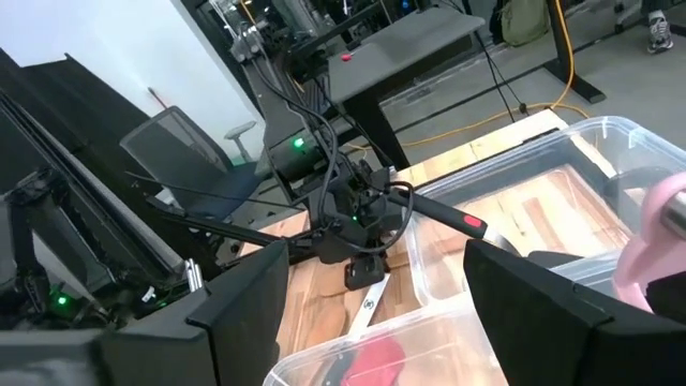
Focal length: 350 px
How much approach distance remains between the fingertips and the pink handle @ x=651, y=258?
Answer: Roughly 0.055 metres ahead of the tips.
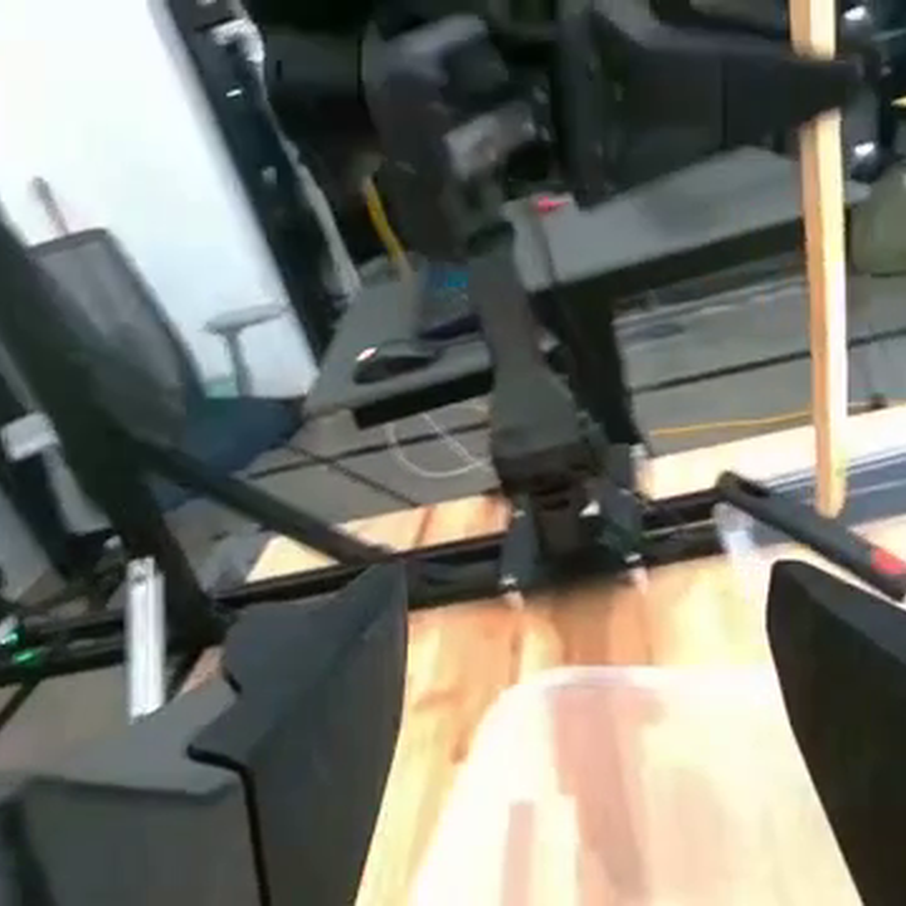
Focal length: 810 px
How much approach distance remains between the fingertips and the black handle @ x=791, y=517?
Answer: Roughly 0.325 metres ahead of the tips.
